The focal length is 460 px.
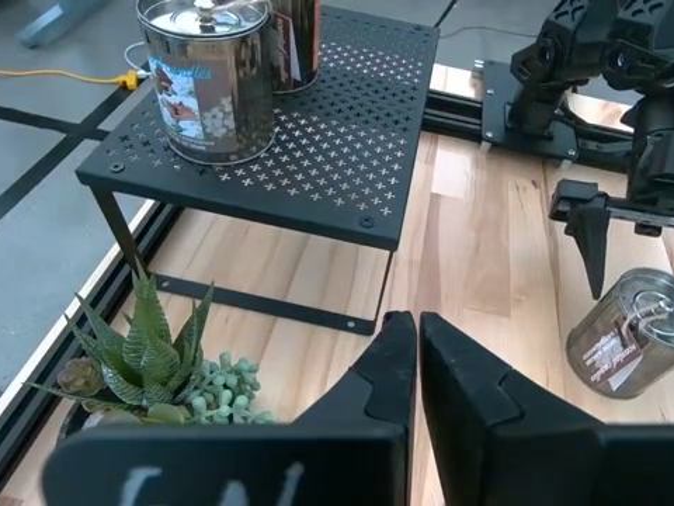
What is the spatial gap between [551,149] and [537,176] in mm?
39

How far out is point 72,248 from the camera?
1.505 meters

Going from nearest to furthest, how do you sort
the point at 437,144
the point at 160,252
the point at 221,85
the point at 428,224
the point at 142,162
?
the point at 221,85 < the point at 142,162 < the point at 160,252 < the point at 428,224 < the point at 437,144

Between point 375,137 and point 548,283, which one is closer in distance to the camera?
point 375,137

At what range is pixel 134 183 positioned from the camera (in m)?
0.310

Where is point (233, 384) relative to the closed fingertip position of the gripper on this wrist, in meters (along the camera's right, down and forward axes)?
(-0.086, 0.065, 0.192)

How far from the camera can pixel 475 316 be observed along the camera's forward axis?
41.9 centimetres

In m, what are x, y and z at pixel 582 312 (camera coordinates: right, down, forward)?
(0.243, 0.059, 0.429)

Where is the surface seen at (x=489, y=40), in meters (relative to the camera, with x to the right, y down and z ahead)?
(0.973, -1.360, 2.827)

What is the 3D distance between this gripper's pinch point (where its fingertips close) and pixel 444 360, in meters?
0.029

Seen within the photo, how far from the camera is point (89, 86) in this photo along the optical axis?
213.5cm

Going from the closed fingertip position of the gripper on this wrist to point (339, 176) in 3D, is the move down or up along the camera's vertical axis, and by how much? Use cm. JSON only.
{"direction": "up", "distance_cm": 7.5}

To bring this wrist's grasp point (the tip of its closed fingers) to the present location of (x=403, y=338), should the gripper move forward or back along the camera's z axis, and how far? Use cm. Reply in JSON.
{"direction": "back", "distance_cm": 2.1}

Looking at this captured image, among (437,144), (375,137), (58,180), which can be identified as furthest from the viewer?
(58,180)

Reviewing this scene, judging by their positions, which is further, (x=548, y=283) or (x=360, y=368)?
(x=548, y=283)

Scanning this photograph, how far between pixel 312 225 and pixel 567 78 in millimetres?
375

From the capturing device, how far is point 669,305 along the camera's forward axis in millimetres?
317

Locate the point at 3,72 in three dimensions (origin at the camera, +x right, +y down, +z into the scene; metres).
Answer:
(-1.477, -0.803, 2.152)

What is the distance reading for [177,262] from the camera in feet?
1.448

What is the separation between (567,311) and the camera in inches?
16.90

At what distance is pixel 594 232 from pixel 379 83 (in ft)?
0.755

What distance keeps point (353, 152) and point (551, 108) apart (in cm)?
33.6

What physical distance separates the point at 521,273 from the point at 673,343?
0.561ft

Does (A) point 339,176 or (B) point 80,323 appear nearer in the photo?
(A) point 339,176

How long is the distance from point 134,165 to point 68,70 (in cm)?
231.3

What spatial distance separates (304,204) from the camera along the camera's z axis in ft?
1.002

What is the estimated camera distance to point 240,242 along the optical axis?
0.462 meters
